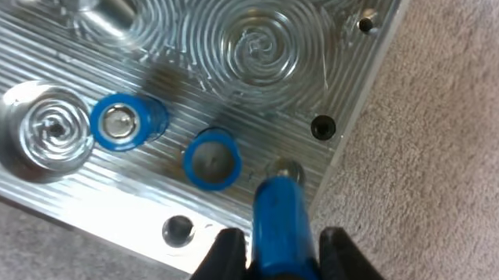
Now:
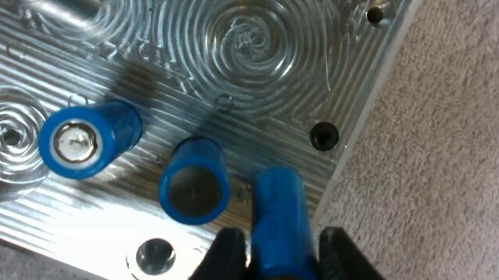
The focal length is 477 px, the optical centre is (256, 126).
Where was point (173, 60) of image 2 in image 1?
[194, 63]
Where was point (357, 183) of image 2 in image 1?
[357, 177]
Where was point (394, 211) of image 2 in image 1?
[391, 203]
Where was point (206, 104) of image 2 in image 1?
[221, 100]
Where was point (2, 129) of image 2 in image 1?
[50, 122]
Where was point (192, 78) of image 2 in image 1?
[210, 77]
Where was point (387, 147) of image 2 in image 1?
[383, 144]
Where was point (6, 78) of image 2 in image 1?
[56, 77]
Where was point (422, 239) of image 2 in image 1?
[417, 229]
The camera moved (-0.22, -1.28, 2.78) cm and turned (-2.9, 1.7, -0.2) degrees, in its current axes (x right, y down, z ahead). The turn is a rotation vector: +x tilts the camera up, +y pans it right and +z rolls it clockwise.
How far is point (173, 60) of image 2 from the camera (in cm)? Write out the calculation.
Match in image 1: (194, 63)
Lens distortion: small
Corrected for the turn = (194, 63) rotated by (2.9, -1.7, 0.2) degrees = (179, 38)
Parallax in y = 38 - 60 = -22 px
Pixels from centre = 38 - 126 = -88 px
Depth = (focal length * move down - pixels from centre * move ahead) / parallax = (477 * (-1.28) - (-88) * 2.78) / (-22) = (-610.56 - (-244.64)) / (-22) = -365.92 / (-22) = 16.6 cm
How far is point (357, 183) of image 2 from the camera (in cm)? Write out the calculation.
Match in image 1: (357, 177)
Lens distortion: small
Corrected for the turn = (357, 177) rotated by (2.9, -1.7, 0.2) degrees = (342, 153)
Parallax in y = 153 - 183 = -30 px
Pixels from centre = 153 - 126 = 27 px
Depth = (focal length * move down - pixels from centre * move ahead) / parallax = (477 * (-1.28) - 27 * 2.78) / (-30) = (-610.56 - 75.06) / (-30) = -685.62 / (-30) = 22.9 cm
